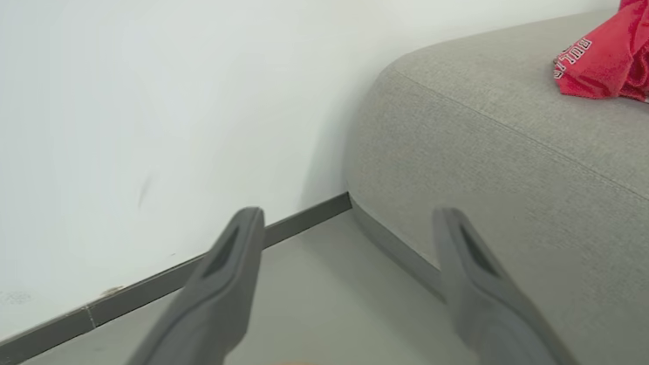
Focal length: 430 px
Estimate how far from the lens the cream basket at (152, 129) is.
I don't see any cream basket in this image.
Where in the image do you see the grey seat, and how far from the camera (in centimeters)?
(627, 208), 37.8 cm
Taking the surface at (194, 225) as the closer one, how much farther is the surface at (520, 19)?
21.6 cm
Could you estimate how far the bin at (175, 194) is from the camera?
I can't spot any bin.
